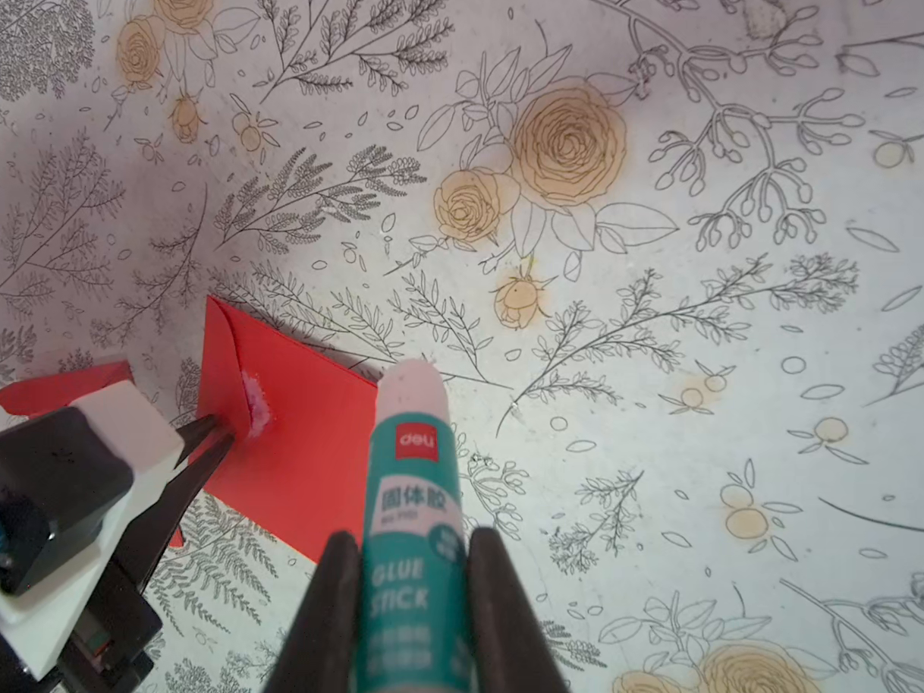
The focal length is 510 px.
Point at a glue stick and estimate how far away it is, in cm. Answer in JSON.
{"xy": [411, 678], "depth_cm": 6.8}
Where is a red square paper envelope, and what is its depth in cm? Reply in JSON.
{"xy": [290, 479], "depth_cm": 26.3}
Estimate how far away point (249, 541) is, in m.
0.287
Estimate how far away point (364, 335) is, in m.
0.231
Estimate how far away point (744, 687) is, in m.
0.195
